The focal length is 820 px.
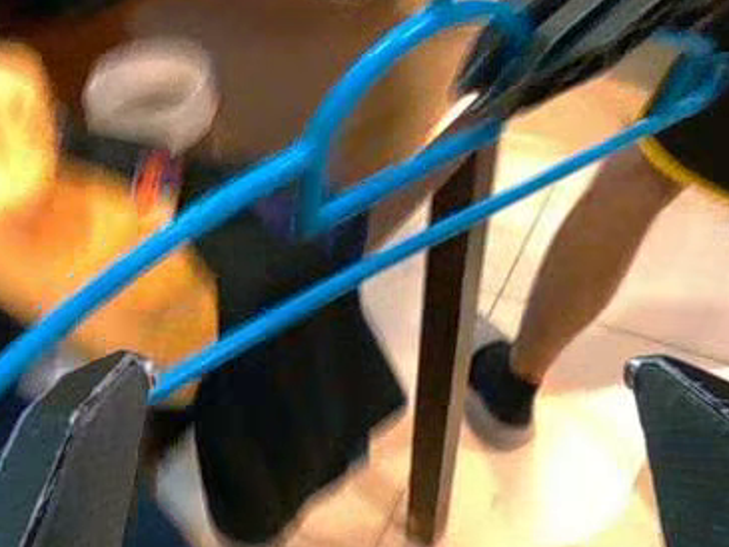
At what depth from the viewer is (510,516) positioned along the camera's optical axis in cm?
106.0

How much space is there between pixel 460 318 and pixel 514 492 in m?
0.394

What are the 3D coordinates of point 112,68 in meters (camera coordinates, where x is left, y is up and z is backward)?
(0.174, 0.142, -0.558)

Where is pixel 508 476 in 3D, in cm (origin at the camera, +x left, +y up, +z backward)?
(-19.4, -27.4, -110.5)

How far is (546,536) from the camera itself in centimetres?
104.3

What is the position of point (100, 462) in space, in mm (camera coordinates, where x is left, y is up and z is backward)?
(30, -21, -91)

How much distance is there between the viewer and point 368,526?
3.408 feet

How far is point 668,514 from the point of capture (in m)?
0.104

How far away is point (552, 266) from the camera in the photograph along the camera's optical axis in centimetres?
102.3

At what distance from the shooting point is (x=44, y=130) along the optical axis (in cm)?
34.4

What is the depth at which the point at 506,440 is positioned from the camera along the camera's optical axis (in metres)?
1.135

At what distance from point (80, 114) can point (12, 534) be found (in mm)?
540

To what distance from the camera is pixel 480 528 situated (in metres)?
1.046

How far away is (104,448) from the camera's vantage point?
92mm

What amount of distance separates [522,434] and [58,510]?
1.109 metres
